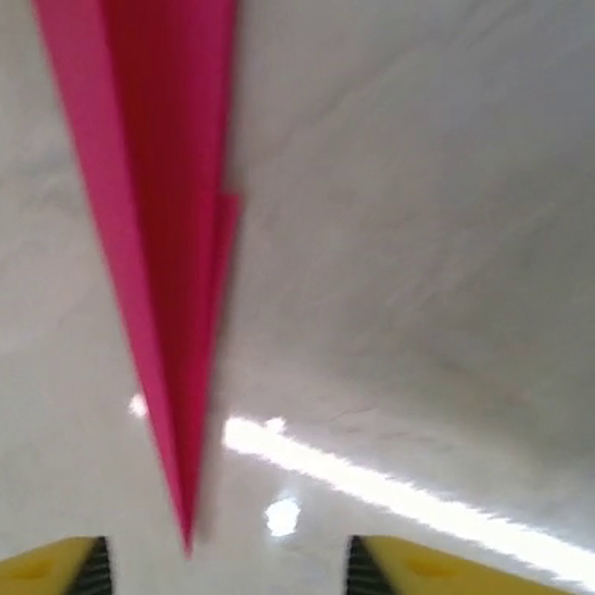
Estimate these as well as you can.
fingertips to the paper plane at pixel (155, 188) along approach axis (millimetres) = 84
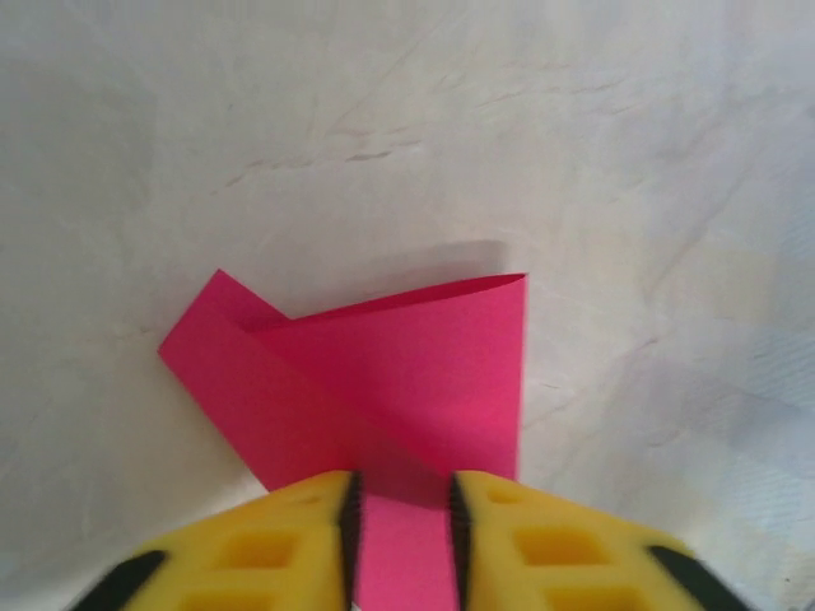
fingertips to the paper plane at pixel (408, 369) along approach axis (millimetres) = 22
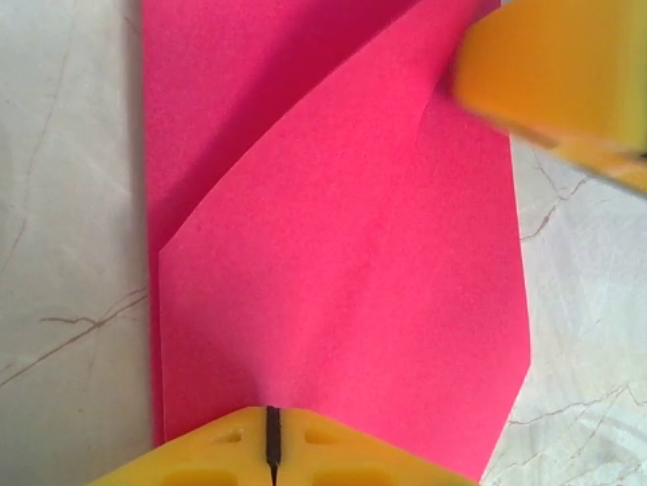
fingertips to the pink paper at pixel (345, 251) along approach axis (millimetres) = 21
